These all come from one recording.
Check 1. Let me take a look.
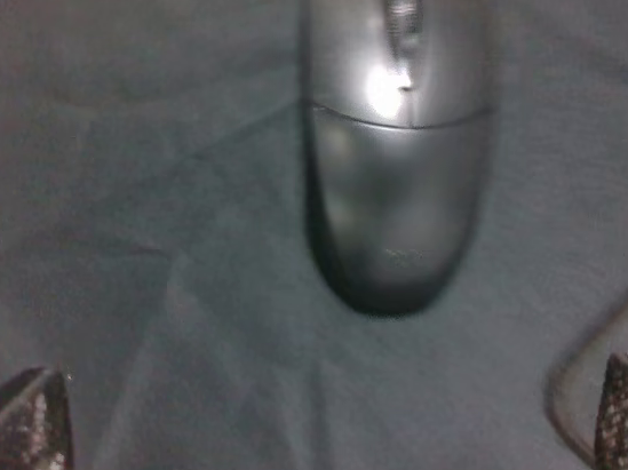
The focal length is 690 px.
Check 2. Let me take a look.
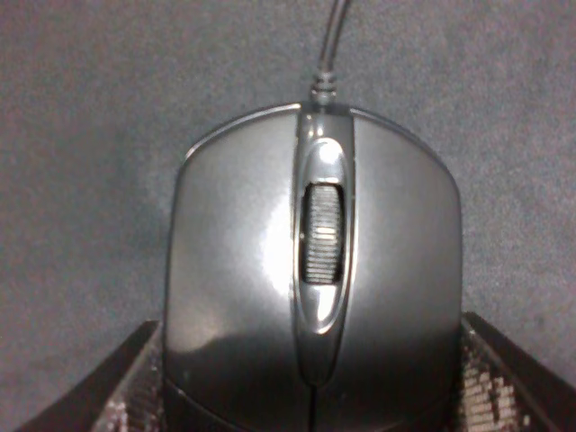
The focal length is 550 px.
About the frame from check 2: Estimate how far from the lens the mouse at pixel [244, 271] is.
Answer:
10.3 centimetres.
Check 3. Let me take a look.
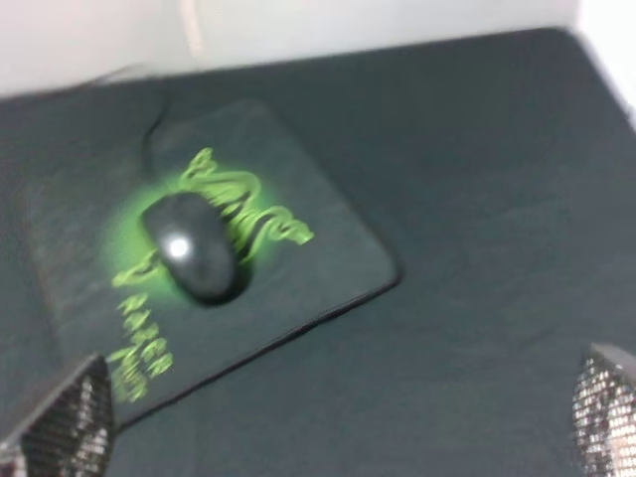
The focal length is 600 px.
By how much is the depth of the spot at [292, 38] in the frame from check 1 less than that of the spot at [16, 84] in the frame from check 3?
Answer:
40.6 centimetres.
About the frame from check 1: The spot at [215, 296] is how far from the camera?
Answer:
23.4 centimetres.
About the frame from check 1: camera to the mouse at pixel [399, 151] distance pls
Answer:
20.3 centimetres.
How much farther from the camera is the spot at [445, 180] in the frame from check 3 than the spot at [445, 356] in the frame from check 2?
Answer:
40.6 centimetres.
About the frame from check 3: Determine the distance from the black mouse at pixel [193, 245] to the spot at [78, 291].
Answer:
10.3 centimetres.
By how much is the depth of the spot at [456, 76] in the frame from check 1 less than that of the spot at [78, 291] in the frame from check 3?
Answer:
26.2 centimetres.
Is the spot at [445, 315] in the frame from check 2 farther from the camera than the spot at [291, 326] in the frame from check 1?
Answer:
No.
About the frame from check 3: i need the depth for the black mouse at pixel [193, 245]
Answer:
43.8 centimetres.
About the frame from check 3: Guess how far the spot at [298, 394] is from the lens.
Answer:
39.9 centimetres.
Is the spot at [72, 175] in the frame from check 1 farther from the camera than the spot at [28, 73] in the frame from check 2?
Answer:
Yes.
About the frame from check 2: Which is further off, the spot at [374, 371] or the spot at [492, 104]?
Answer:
The spot at [492, 104].
